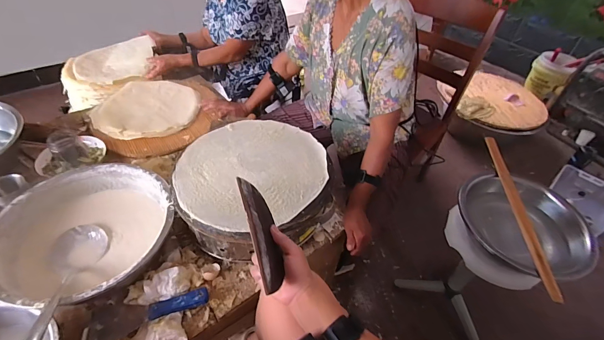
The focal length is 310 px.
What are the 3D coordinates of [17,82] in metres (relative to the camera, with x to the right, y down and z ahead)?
(-1.837, -0.567, 2.022)

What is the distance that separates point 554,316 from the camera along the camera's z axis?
1064 mm

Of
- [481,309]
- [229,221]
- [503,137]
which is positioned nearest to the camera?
[229,221]

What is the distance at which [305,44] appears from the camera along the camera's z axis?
3.120ft

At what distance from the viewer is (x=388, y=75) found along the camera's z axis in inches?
29.37

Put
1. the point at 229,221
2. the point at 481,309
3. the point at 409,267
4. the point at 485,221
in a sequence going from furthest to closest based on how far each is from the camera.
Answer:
the point at 409,267 → the point at 481,309 → the point at 485,221 → the point at 229,221

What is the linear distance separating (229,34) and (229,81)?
0.223 m

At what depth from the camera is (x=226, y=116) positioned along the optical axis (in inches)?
43.01

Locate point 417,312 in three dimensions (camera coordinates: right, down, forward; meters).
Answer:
(0.406, 0.502, 1.102)

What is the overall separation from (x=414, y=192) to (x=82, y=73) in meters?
1.511

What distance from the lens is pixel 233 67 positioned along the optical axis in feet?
4.648

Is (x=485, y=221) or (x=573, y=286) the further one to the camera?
(x=573, y=286)

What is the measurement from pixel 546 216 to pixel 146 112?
125.6 centimetres

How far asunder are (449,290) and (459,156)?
73.9 cm

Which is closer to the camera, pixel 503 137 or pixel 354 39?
pixel 354 39

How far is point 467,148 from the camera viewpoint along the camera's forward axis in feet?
5.335

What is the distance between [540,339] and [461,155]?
830mm

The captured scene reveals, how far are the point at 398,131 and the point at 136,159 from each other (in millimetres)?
824

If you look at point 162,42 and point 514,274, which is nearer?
point 514,274

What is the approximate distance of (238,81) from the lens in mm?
1434

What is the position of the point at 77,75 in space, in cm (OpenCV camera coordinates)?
(-86.8, -36.8, 121.4)

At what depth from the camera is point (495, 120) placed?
1.485 metres

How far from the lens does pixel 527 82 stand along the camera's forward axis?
6.060 feet
